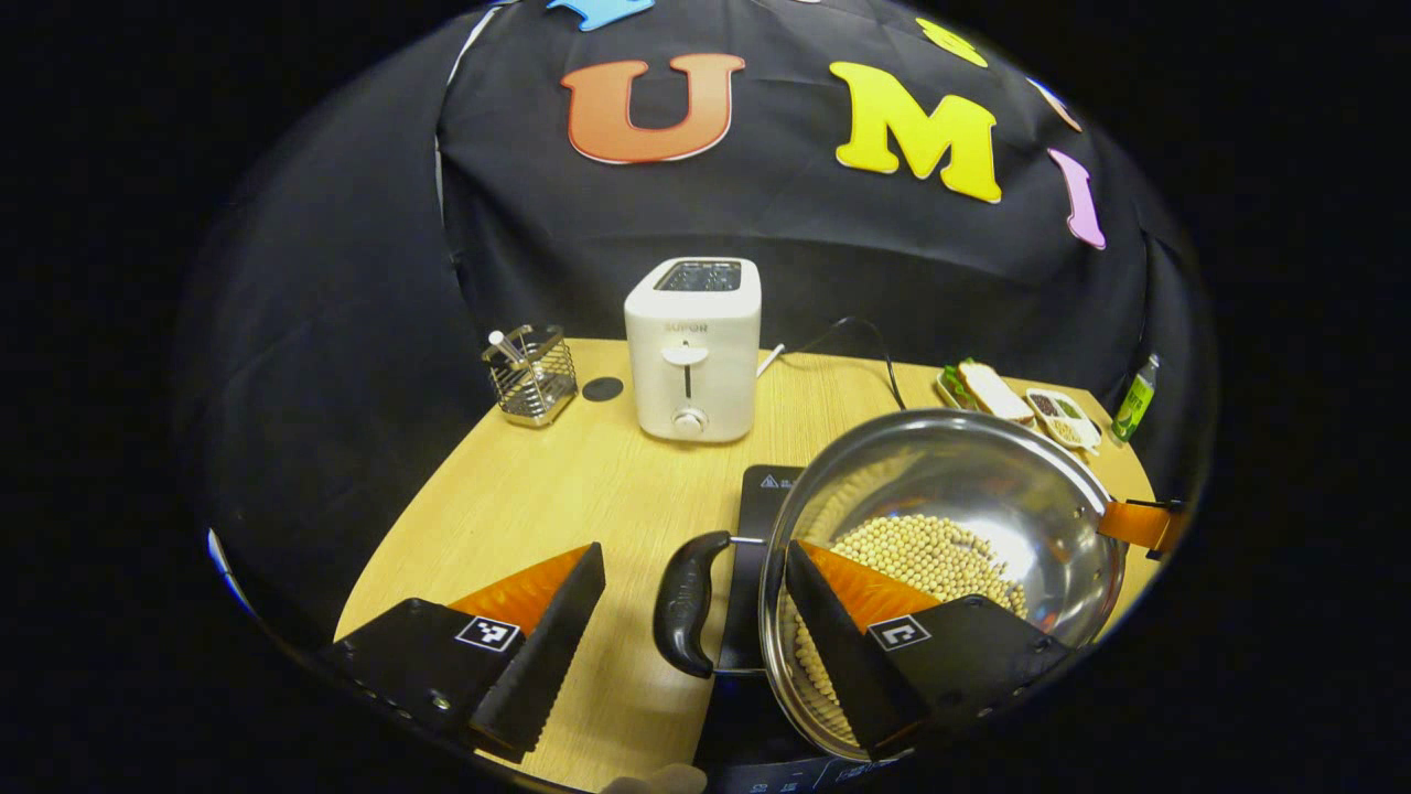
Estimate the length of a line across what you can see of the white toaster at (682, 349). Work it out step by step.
Physical size ≈ 10.9 cm
Opposite edges: (628, 349), (758, 349)
Size in the image = 758 - 628 = 130 px
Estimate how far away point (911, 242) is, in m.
0.451
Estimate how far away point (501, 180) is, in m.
0.409
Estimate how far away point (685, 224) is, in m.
0.476
